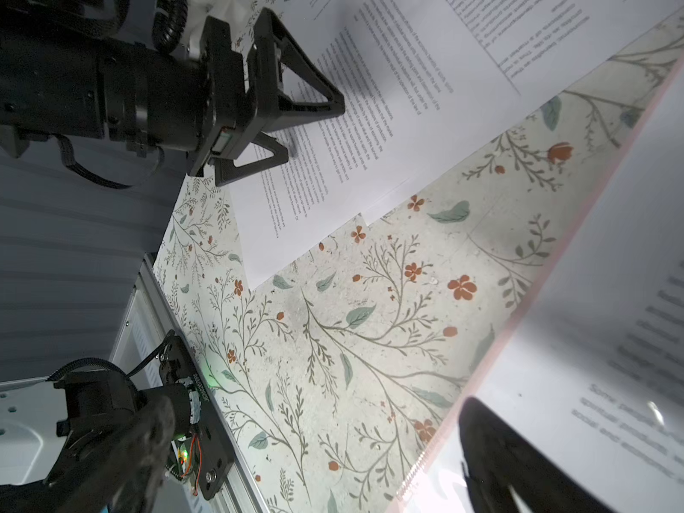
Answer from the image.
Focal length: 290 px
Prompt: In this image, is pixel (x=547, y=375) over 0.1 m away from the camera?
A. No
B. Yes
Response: B.

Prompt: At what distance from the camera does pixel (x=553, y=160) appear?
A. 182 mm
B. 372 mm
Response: A.

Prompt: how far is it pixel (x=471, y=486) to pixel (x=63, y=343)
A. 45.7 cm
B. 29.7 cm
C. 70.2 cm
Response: C.

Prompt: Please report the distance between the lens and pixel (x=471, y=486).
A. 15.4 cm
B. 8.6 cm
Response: A.

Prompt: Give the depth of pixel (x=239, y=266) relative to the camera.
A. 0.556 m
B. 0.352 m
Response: B.

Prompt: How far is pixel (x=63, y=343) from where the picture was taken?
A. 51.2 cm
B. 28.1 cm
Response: A.

